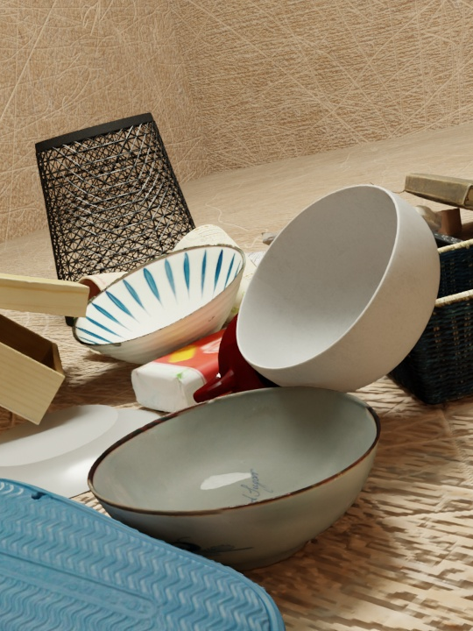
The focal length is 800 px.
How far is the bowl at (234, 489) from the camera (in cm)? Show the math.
Edge pixels: (102, 507), (378, 417)
Real size: about 14.9 cm
Size in the image = sqrt((378 - 102)^2 + (507 - 417)^2) = 290 px
Depth = focal length * real size / size in the image = 800 * 14.9 / 290 = 41.1 cm
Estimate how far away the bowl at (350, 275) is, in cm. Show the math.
Edge pixels: (345, 187), (345, 392)
Real size: about 12.6 cm
Size in the image = 392 - 187 = 205 px
Depth = focal length * real size / size in the image = 800 * 12.6 / 205 = 49.2 cm
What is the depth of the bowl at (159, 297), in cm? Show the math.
Edge pixels: (75, 339), (246, 260)
Real size: about 17.9 cm
Size in the image = sqrt((246 - 75)^2 + (339 - 260)^2) = 188 px
Depth = focal length * real size / size in the image = 800 * 17.9 / 188 = 76.2 cm
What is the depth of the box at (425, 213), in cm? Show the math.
Edge pixels: (261, 237), (458, 238)
Real size: about 24.8 cm
Size in the image = sqrt((458 - 261)^2 + (238 - 237)^2) = 197 px
Depth = focal length * real size / size in the image = 800 * 24.8 / 197 = 100.7 cm
